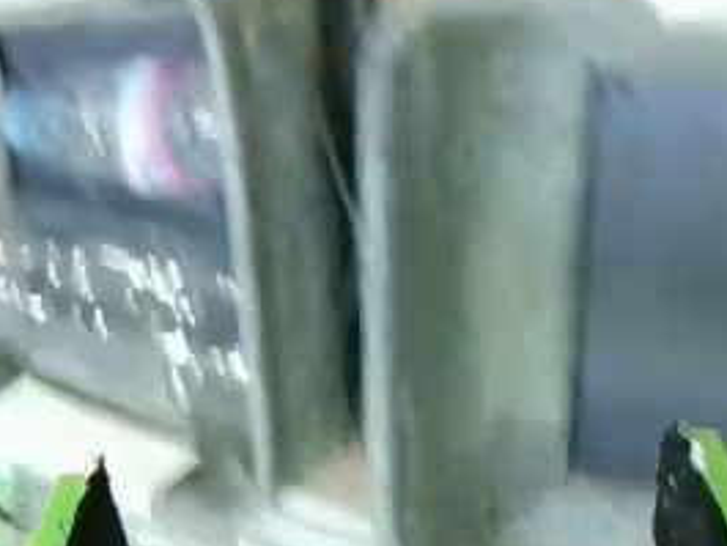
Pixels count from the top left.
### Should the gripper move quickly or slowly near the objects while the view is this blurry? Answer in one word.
Slowly

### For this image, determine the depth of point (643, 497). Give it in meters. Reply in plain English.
That's 0.344 m.

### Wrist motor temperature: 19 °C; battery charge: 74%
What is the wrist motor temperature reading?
The wrist motor temperature is 19 °C.

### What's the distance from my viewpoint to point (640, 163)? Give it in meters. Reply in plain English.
Approximately 0.320 m.

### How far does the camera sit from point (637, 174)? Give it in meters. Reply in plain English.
It's 0.321 m away.

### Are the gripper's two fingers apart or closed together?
The two fingers are apart.

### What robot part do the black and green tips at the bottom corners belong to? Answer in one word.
Gripper

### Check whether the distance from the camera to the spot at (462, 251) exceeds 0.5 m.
no

